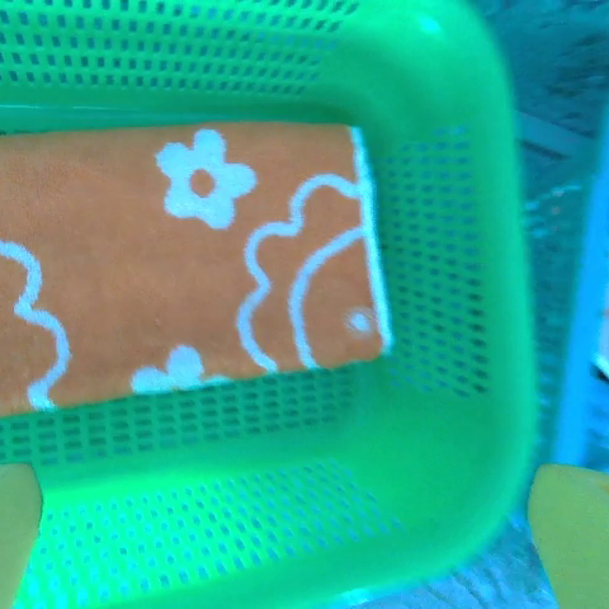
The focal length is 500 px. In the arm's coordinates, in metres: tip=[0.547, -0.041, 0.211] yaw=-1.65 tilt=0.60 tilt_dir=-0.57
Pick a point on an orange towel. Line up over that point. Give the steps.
Orange towel: pixel (55, 269)
Spot straight below the gripper: (179, 395)
Offset right in the image ≈ -0.060 m
Offset up in the image ≈ 0.062 m
Image right, in the arm's axes = (cos(yaw), sin(yaw)) = (cos(-1.65), sin(-1.65)) = (-0.079, -0.997)
Image up, in the arm's axes = (-sin(yaw), cos(yaw)) = (0.997, -0.079)
Move = offset right × image right + offset up × image up = -0.060 × (-0.079, -0.997) + 0.062 × (0.997, -0.079) = (0.067, 0.055) m
New position = tip + move = (0.547, -0.041) + (0.067, 0.055) = (0.614, 0.014) m
Distance to move = √(0.067² + 0.055²) = 0.087 m
Lined up already (within 0.02 m)? 0.087 ≥ 0.02, so no
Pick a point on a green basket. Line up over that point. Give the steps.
Green basket: pixel (308, 487)
Spot straight below the gripper: (179, 395)
Offset right in the image ≈ 0.062 m
Offset up in the image ≈ -0.045 m
Image right, in the arm's axes = (cos(yaw), sin(yaw)) = (cos(-1.65), sin(-1.65)) = (-0.079, -0.997)
Image up, in the arm's axes = (-sin(yaw), cos(yaw)) = (0.997, -0.079)
Move = offset right × image right + offset up × image up = 0.062 × (-0.079, -0.997) + (-0.045) × (0.997, -0.079) = (-0.050, -0.058) m
New position = tip + move = (0.547, -0.041) + (-0.050, -0.058) = (0.497, -0.099) m
Distance to move = √((-0.050)² + (-0.058)²) = 0.077 m
Lined up already (within 0.02 m)? 0.077 ≥ 0.02, so no
